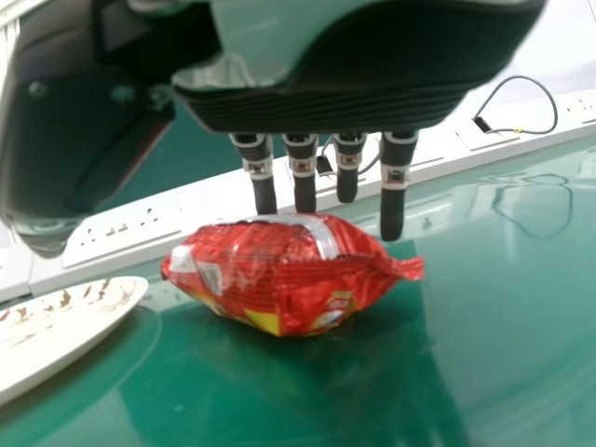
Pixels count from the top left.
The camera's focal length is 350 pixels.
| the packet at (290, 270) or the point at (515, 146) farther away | the point at (515, 146) |
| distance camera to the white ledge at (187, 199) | 55.1 cm |
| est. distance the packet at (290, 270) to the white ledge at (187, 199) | 47.9 cm |
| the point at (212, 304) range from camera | 16.7 cm |
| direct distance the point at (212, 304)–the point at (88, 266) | 43.7 cm |
